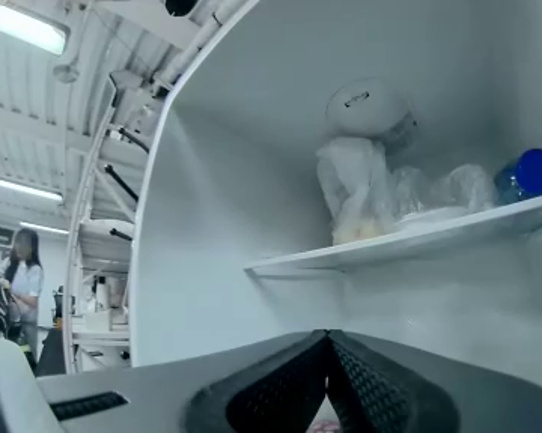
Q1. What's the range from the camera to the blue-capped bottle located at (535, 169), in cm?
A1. 11.7cm.

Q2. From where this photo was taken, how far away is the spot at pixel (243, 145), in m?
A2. 0.395m.

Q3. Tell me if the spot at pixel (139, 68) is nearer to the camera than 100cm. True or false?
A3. False.

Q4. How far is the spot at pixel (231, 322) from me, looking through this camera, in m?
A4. 0.303m.

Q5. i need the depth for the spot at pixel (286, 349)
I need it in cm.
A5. 9.0cm.

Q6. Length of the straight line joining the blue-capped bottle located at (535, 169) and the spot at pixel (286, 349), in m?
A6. 0.254m.

